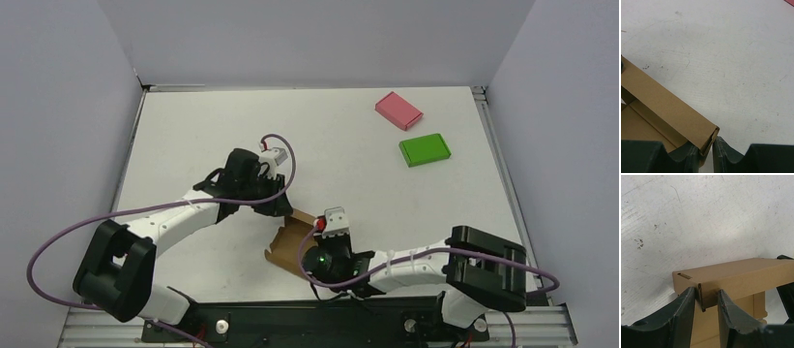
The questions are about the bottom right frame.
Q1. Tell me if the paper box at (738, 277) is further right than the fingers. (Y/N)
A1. Y

